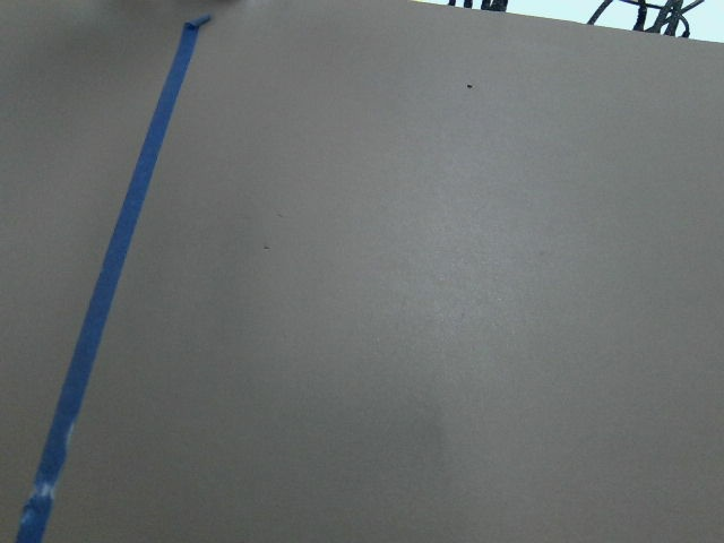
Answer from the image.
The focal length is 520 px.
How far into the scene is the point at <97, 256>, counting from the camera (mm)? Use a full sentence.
Along the camera's viewing axis, the point at <97, 256> is 267 mm out.
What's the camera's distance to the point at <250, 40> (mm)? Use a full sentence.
The picture puts the point at <250, 40> at a depth of 348 mm.
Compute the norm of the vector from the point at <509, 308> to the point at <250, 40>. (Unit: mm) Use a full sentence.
Between the point at <509, 308> and the point at <250, 40>, the distance is 241 mm.
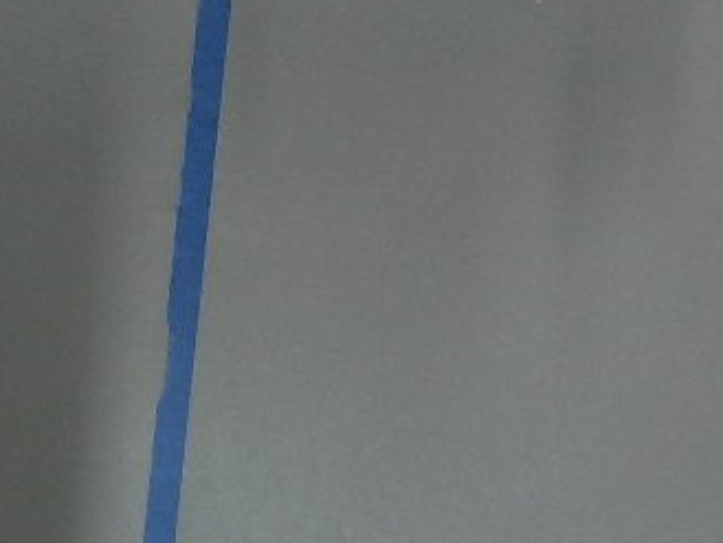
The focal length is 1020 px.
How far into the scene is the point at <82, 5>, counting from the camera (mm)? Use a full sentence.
Along the camera's viewing axis, the point at <82, 5> is 306 mm out.
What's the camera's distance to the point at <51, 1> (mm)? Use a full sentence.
The picture puts the point at <51, 1> at a depth of 305 mm.
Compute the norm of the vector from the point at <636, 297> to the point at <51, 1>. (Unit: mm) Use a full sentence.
Between the point at <636, 297> and the point at <51, 1>, the distance is 205 mm.
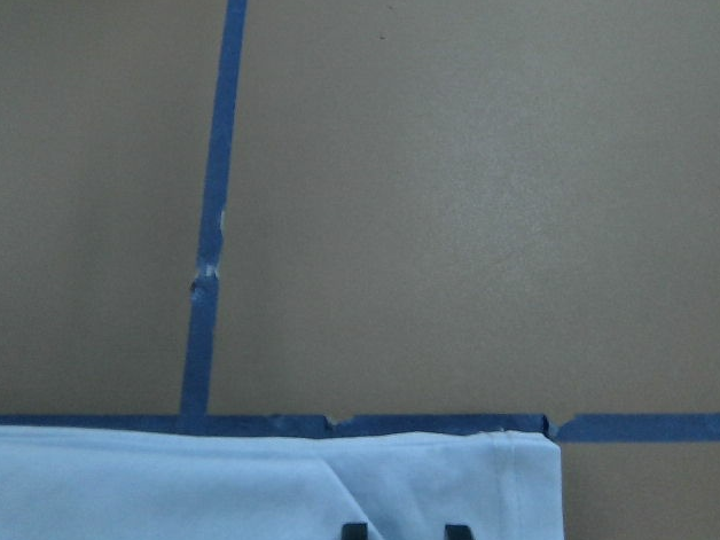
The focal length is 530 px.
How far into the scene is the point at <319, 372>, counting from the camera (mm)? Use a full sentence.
Along the camera's viewing axis, the point at <319, 372> is 198 mm out.
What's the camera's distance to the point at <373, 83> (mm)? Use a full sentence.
The picture puts the point at <373, 83> at a depth of 253 mm.
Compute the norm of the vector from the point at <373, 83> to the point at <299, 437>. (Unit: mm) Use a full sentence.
Between the point at <373, 83> and the point at <299, 437>, the distance is 164 mm.
